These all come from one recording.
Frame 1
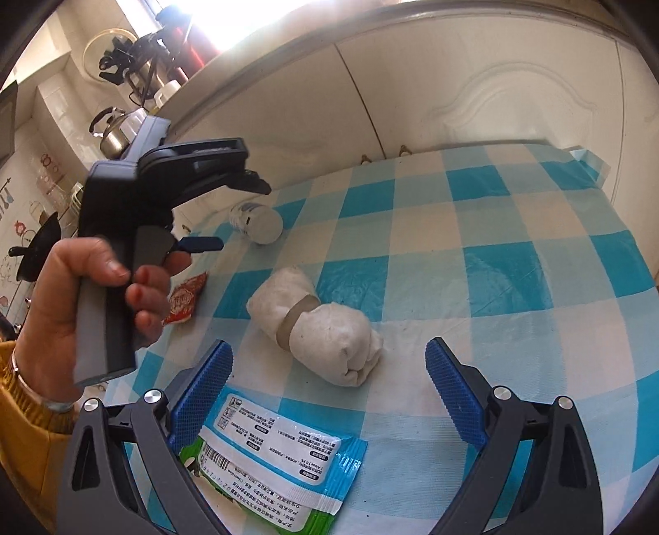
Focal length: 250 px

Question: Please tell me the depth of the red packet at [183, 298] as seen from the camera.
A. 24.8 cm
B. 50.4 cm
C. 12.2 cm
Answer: A. 24.8 cm

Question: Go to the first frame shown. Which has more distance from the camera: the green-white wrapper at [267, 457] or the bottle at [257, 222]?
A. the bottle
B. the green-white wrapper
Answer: A. the bottle

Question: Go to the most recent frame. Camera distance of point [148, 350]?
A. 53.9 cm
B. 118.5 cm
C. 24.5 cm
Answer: C. 24.5 cm

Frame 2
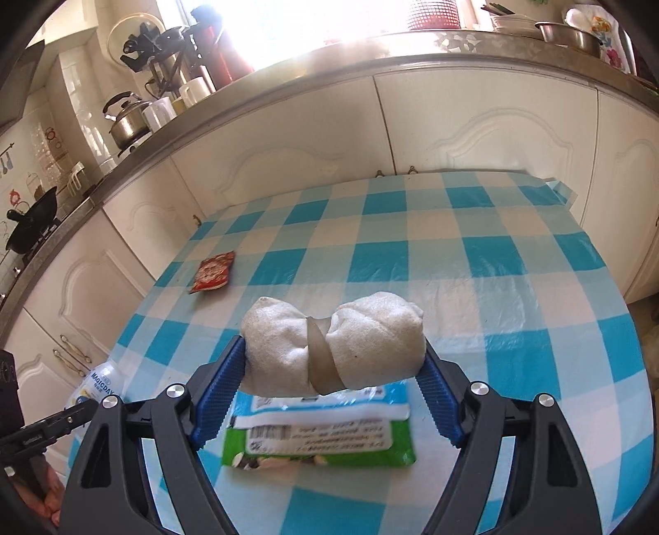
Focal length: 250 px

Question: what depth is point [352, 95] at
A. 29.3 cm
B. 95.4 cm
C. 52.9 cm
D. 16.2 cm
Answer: A. 29.3 cm

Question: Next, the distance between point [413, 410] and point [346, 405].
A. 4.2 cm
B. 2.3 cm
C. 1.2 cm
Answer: A. 4.2 cm

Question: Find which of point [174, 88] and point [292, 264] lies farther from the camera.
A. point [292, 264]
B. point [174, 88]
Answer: B. point [174, 88]

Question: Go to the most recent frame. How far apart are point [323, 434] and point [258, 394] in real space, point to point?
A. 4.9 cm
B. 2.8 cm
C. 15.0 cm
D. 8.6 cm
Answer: A. 4.9 cm

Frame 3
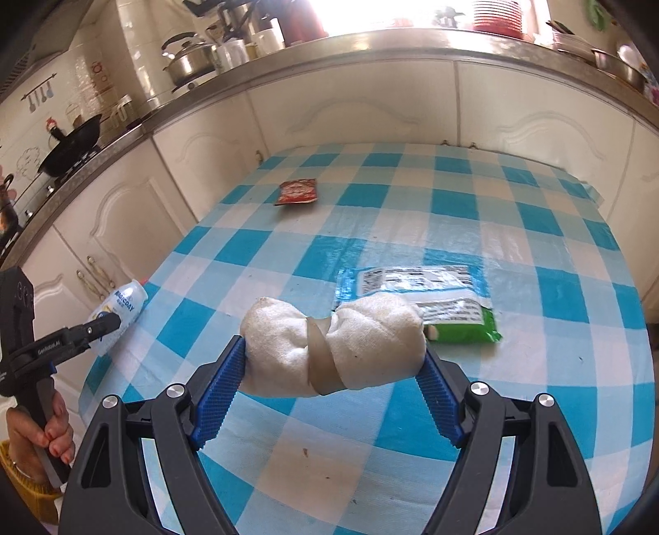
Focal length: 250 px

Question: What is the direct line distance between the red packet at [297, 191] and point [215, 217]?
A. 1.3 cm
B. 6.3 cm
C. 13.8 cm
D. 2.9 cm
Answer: C. 13.8 cm

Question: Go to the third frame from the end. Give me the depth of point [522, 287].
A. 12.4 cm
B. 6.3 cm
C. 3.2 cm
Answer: A. 12.4 cm

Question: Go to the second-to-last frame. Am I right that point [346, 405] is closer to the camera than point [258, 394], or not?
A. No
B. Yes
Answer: A. No

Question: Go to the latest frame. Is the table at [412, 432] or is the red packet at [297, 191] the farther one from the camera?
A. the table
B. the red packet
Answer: B. the red packet

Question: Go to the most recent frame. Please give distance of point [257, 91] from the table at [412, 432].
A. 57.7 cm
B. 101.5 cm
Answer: A. 57.7 cm

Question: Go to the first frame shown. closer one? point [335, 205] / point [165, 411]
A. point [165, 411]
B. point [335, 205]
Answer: A. point [165, 411]

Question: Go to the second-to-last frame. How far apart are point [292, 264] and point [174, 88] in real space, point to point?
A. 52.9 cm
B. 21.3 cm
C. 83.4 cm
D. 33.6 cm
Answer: C. 83.4 cm

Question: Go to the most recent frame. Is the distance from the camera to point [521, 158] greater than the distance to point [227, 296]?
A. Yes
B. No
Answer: A. Yes

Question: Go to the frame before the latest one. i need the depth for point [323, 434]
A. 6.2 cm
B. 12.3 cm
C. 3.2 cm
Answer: B. 12.3 cm

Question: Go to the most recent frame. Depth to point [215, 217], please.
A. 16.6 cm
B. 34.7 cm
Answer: B. 34.7 cm

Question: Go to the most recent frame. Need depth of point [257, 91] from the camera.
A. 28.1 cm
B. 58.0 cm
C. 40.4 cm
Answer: C. 40.4 cm

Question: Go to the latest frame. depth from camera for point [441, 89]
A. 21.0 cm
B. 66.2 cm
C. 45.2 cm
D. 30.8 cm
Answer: D. 30.8 cm

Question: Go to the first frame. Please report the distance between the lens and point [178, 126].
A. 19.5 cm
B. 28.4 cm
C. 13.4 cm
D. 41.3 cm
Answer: B. 28.4 cm

